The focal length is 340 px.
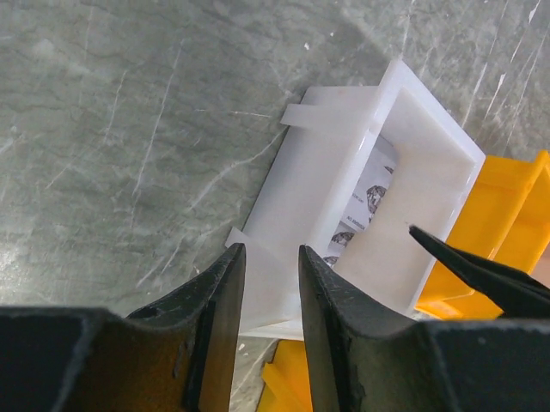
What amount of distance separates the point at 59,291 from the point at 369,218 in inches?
8.48

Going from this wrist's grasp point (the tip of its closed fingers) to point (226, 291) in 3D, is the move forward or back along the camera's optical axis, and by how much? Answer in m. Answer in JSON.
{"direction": "back", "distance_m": 0.057}

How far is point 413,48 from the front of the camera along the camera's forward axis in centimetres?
27.5

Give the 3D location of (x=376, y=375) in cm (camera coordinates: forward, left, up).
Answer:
(4.4, -1.3, -2.2)

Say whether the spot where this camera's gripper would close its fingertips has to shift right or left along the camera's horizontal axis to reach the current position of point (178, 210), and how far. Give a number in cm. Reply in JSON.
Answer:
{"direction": "left", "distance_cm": 6.0}

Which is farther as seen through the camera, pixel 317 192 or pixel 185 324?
pixel 317 192

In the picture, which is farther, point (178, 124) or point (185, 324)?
point (178, 124)

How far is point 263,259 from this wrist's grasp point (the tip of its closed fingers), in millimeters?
58

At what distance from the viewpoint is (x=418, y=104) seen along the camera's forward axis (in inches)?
7.07

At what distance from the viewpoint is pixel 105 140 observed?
0.573ft

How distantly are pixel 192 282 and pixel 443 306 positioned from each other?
335 mm

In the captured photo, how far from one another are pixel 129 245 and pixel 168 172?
0.161 feet

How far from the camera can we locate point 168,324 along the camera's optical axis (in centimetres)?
6.3

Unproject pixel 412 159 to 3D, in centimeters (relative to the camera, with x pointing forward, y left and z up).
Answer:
(26.3, -10.8, 3.9)

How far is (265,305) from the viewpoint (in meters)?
0.191

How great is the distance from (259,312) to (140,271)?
7.8 cm

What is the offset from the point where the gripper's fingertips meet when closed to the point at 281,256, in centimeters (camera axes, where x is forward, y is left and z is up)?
(4.2, -0.3, -0.9)

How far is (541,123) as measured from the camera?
0.440m

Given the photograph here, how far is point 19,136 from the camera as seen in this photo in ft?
0.509

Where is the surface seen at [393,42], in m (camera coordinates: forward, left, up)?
(0.261, -0.093, 0.130)

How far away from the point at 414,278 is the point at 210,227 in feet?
0.479

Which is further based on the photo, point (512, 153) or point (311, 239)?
point (512, 153)

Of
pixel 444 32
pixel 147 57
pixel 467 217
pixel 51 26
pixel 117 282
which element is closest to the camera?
pixel 51 26

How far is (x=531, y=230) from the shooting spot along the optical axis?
36.3 centimetres

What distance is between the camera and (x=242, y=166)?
0.222 m

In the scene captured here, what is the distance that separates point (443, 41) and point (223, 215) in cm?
24.6

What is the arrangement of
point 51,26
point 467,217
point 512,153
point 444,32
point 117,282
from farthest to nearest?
point 512,153, point 467,217, point 444,32, point 117,282, point 51,26
